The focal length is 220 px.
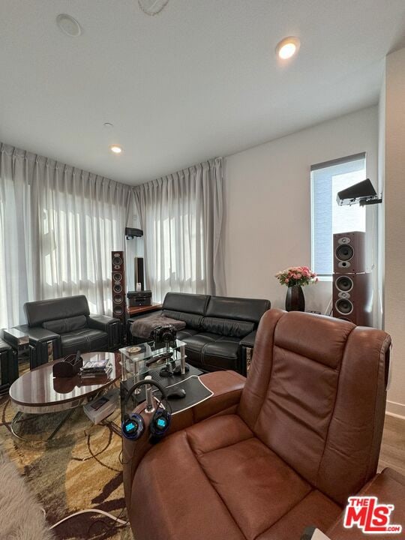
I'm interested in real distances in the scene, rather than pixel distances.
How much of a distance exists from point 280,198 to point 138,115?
1.95 m

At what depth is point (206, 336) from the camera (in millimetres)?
2869

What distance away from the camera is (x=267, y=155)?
3.07 metres

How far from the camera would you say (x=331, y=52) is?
1.71m

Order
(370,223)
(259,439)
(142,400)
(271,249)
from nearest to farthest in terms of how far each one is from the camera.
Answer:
1. (259,439)
2. (142,400)
3. (370,223)
4. (271,249)

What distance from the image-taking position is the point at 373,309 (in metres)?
2.44

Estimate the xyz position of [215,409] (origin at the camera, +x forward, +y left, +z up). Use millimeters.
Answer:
(1278, -75, -796)

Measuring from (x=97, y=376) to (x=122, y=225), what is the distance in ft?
10.2

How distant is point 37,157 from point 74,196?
0.67 meters

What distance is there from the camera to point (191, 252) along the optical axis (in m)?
3.80

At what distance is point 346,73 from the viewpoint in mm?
1906

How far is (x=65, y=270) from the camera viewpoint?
3529 millimetres

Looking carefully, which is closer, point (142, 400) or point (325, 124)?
point (142, 400)

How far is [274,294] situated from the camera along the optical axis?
10.1 ft

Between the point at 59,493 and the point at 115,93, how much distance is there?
2988mm

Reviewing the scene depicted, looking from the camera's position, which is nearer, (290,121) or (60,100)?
(60,100)

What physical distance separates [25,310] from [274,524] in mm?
3276

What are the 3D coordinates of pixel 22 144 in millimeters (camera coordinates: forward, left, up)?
(2918, 2342, 1631)

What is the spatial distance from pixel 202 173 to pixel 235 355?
2.75 meters

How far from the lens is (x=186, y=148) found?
314cm

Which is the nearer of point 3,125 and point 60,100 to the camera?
point 60,100

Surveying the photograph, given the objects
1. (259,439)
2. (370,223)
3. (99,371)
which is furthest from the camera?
(370,223)

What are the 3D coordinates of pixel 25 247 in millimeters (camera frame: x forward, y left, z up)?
(3125, 2456, 308)
